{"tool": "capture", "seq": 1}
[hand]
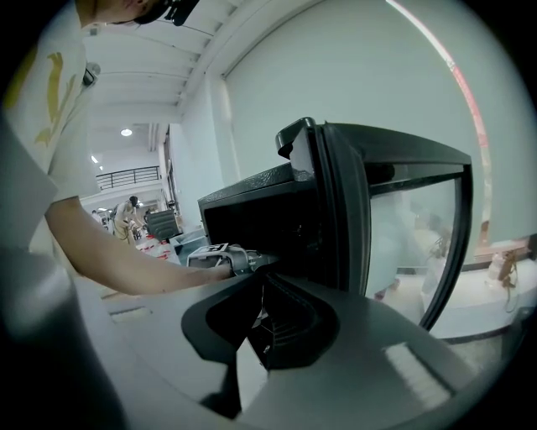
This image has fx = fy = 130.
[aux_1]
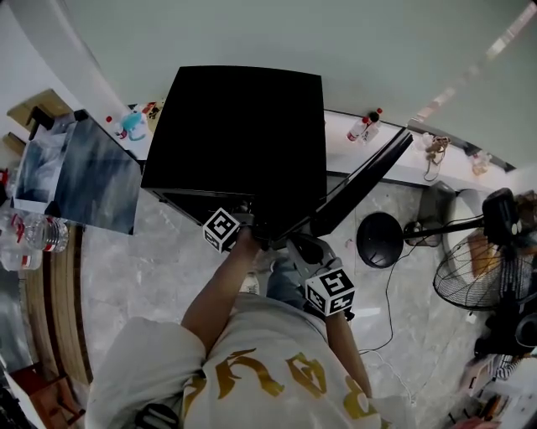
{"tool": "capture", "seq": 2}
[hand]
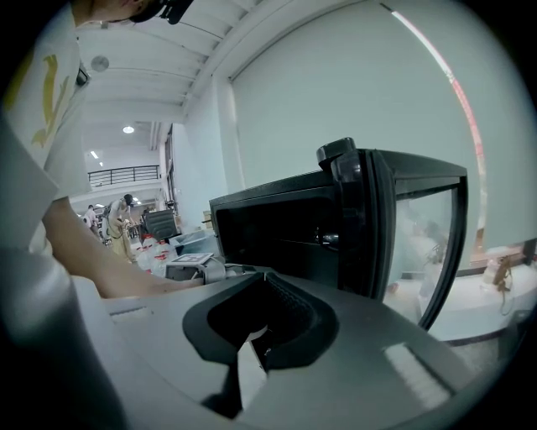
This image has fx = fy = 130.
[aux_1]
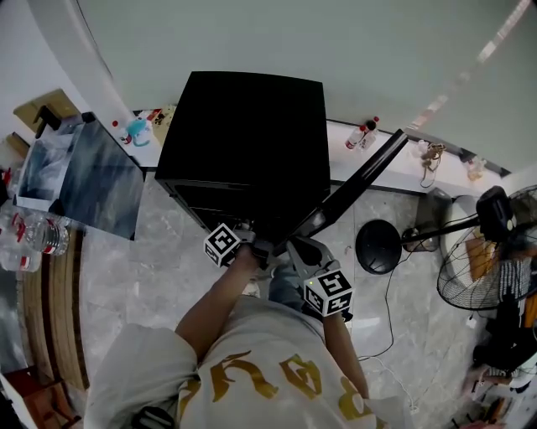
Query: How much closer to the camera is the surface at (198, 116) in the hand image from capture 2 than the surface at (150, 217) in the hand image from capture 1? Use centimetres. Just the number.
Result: 30.5
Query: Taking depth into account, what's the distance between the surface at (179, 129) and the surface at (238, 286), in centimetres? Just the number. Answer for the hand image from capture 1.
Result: 257.9
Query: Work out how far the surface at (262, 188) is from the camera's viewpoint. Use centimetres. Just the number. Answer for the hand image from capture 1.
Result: 15.4
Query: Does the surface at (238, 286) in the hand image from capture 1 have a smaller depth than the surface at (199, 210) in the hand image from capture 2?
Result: yep
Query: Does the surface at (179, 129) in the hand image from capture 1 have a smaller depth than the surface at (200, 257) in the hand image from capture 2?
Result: nope
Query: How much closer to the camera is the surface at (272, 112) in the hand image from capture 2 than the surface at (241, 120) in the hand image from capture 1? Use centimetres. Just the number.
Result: 15.6
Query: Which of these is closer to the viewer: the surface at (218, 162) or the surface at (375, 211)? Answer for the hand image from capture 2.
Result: surface at (375, 211)
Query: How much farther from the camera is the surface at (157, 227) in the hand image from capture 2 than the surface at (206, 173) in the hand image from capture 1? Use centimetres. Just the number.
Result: 35.7
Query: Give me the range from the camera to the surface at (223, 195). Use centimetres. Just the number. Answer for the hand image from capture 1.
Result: 22.8
